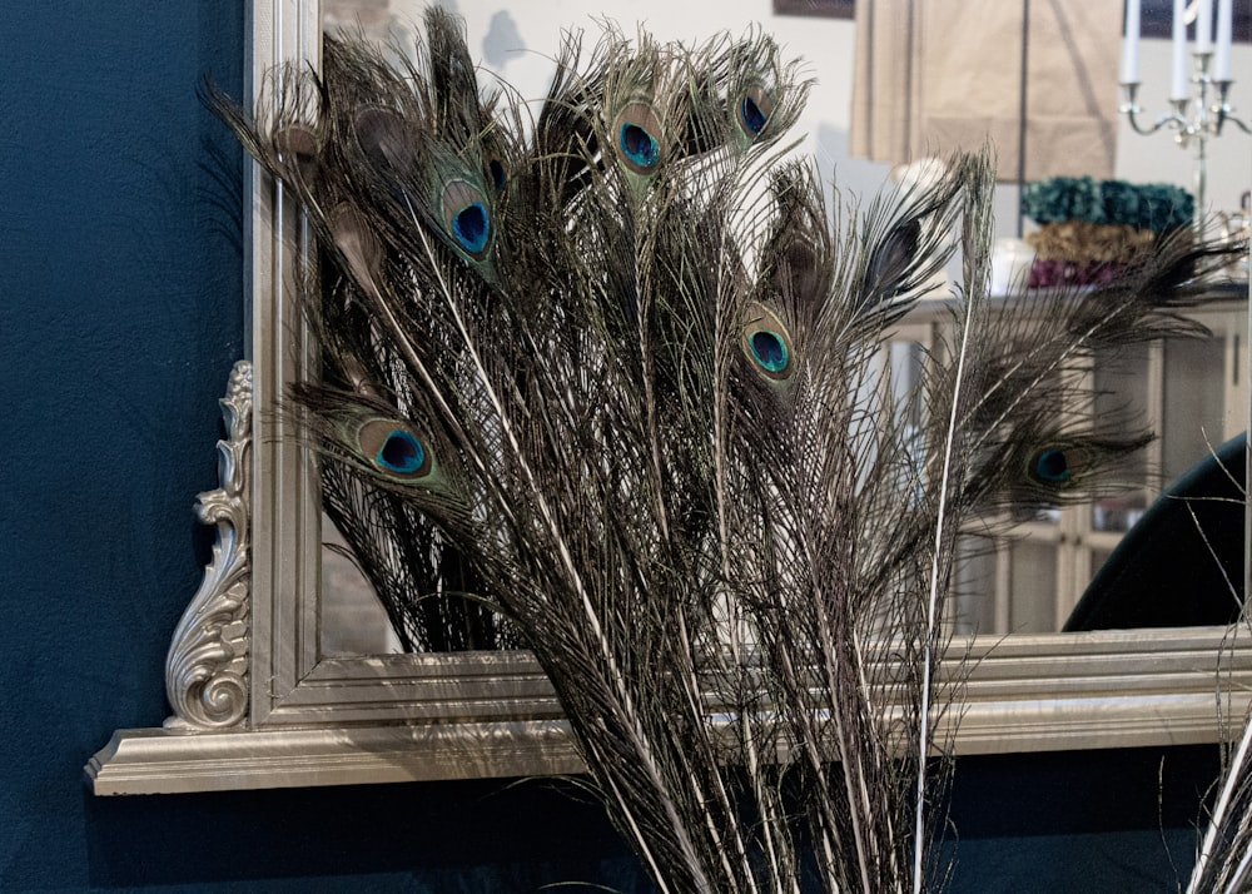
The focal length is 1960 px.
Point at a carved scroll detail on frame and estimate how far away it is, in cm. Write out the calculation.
Position in the image: (220, 586)
Edges: (203, 729), (246, 361)
Apparent span = √((246 - 203)² + (729 - 361)²) = 371 px
Physical span ≈ 25.6 cm
Depth = focal length · physical span / apparent span = 1960 · 25.6 / 371 = 135.2 cm
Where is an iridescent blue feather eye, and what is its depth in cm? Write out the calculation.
Position in the image: (467, 218)
Edges: (456, 180), (480, 258)
Apparent span = √((480 - 456)² + (258 - 180)²) = 82 px
Physical span ≈ 5.2 cm
Depth = focal length · physical span / apparent span = 1960 · 5.2 / 82 = 124.3 cm
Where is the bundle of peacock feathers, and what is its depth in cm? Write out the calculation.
Position in the image: (676, 422)
Edges: (346, 39), (939, 880)
Apparent span = √((939 - 346)² + (880 - 39)²) = 1029 px
Physical span ≈ 66.5 cm
Depth = focal length · physical span / apparent span = 1960 · 66.5 / 1029 = 126.7 cm
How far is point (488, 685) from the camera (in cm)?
138.5
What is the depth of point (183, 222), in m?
1.365
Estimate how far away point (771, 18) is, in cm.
141.0
